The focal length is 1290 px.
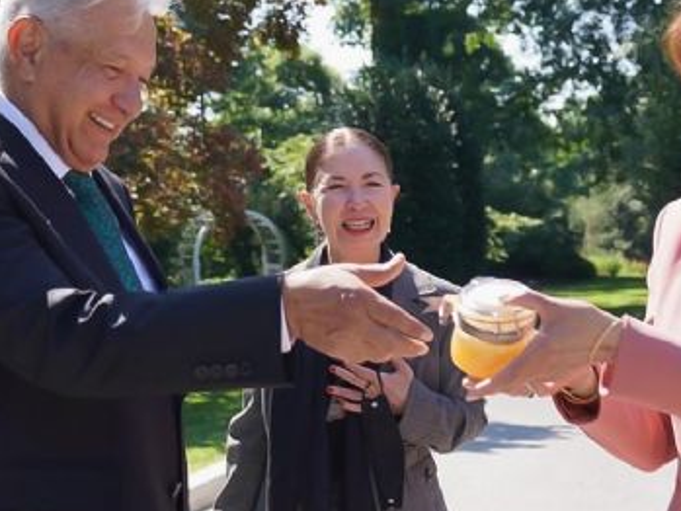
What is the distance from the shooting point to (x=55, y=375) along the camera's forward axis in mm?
2022

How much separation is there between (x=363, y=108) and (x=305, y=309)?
90.6ft

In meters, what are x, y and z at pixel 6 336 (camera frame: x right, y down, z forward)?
(-0.52, 0.13, 2.04)

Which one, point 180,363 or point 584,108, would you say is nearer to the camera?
point 180,363

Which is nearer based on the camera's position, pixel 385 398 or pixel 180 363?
pixel 180 363

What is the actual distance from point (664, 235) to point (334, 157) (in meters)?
1.55

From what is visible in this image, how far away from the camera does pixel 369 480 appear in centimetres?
372

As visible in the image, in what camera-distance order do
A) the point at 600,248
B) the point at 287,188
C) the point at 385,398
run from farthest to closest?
1. the point at 600,248
2. the point at 287,188
3. the point at 385,398

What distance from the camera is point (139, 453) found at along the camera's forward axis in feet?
7.56

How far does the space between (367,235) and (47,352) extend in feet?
7.01

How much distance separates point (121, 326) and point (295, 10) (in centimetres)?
1470

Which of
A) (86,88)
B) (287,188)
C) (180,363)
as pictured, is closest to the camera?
(180,363)

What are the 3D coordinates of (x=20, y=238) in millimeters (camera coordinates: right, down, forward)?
(-527, -27, 2142)

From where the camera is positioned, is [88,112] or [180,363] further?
[88,112]

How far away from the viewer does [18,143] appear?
92.1 inches

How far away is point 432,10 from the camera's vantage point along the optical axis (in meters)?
37.1

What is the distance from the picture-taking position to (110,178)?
2.89 meters

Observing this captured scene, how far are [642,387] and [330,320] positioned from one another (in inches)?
21.1

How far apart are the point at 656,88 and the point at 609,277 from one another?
1518cm

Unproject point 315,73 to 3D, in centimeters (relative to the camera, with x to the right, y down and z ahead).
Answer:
(-83, -605, 4289)

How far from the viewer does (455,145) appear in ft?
97.9

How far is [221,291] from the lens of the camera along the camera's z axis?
2096 millimetres

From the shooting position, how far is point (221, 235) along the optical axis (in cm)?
1649
